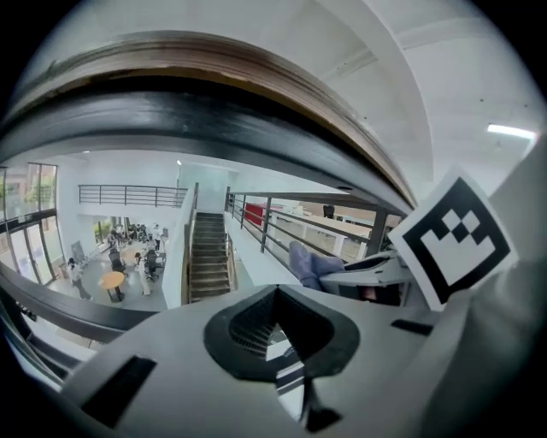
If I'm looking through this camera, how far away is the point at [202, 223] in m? 4.94
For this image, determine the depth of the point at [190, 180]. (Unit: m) 6.19
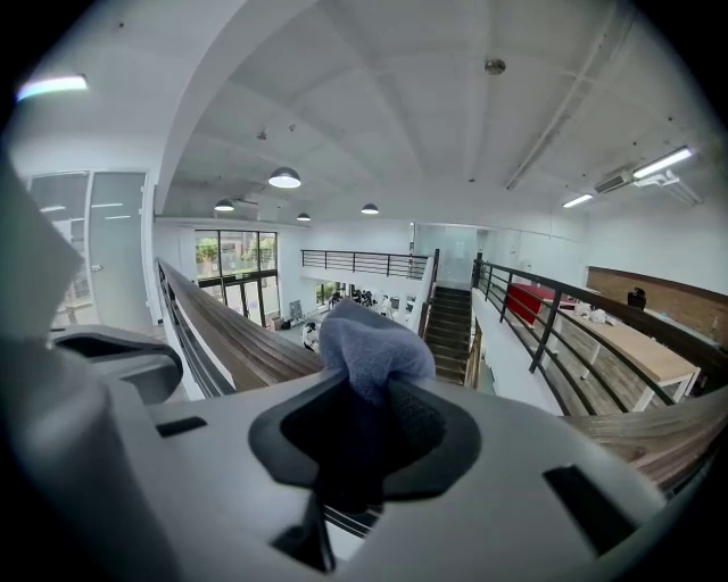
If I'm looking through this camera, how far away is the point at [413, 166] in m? 4.31
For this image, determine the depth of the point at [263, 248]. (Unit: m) 7.11
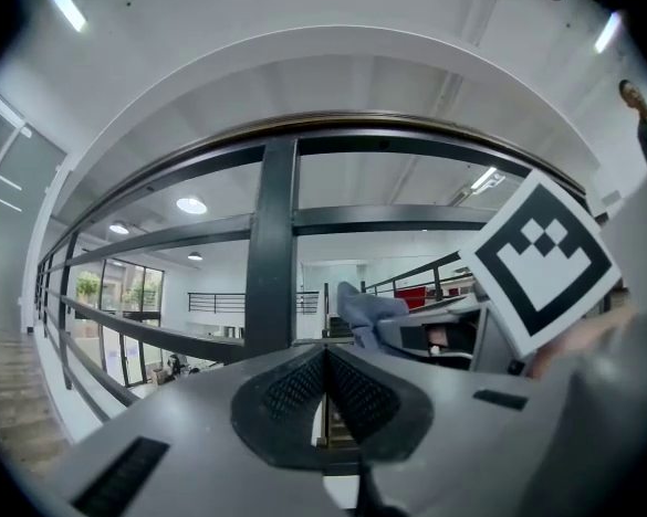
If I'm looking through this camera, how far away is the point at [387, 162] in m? 3.54
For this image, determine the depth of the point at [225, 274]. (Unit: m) 6.95
